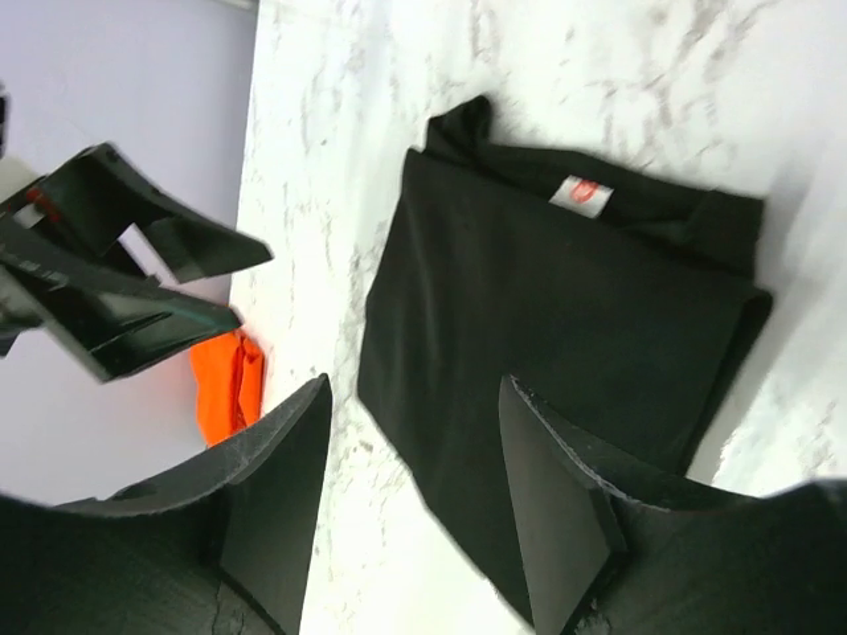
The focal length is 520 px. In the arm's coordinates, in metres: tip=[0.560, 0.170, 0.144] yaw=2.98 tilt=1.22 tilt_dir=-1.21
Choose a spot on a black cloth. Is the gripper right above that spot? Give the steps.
Black cloth: pixel (627, 311)
Spot straight below the gripper: (609, 380)
Error right in the image ≈ 0.008 m
Error up in the image ≈ 0.027 m
Image right, in the arm's axes = (cos(yaw), sin(yaw)) = (cos(2.98), sin(2.98)) = (-0.987, 0.161)
Image up, in the arm's axes = (-sin(yaw), cos(yaw)) = (-0.161, -0.987)
Move = error right × image right + error up × image up = 0.008 × (-0.987, 0.161) + 0.027 × (-0.161, -0.987) = (-0.012, -0.025) m
New position = tip + move = (0.560, 0.170) + (-0.012, -0.025) = (0.548, 0.145) m
Distance to move = √((-0.012)² + (-0.025)²) = 0.028 m
Lined up (within 0.02 m)? 0.028 ≥ 0.02, so no
